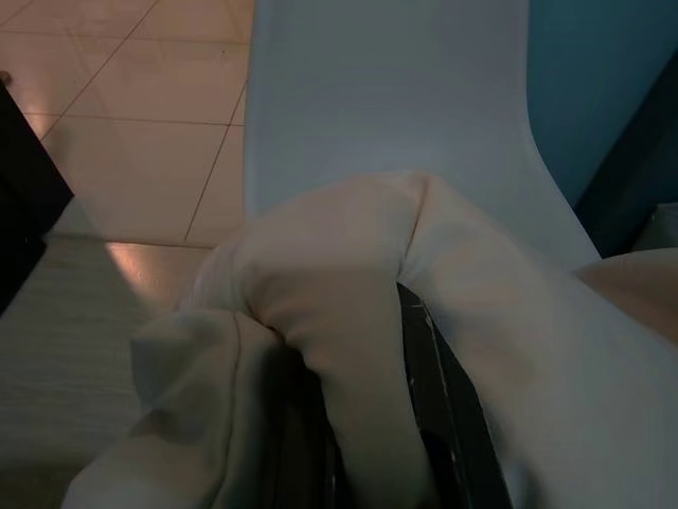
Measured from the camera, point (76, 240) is 40.8 in away.
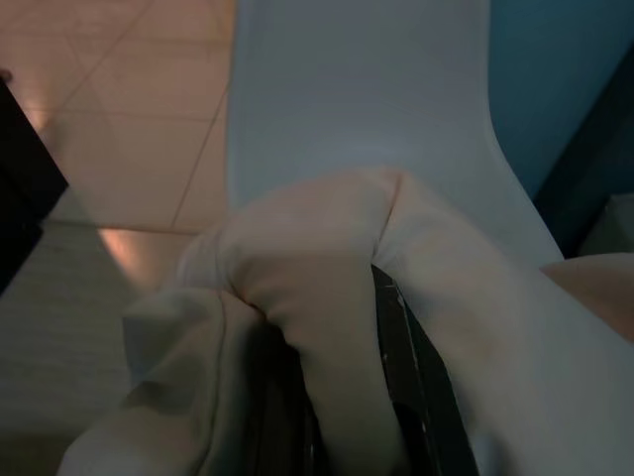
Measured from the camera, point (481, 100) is 22.1 in away.
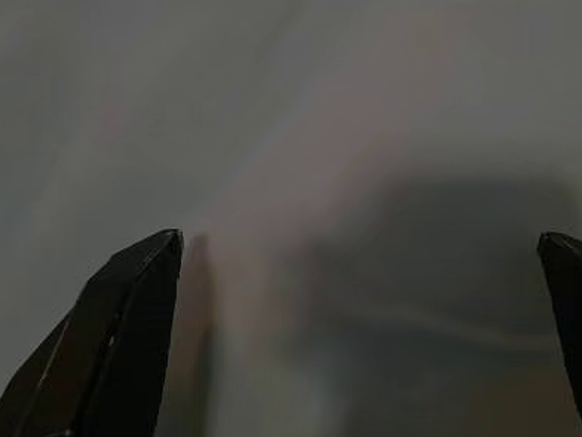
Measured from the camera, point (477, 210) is 4.9 in away.
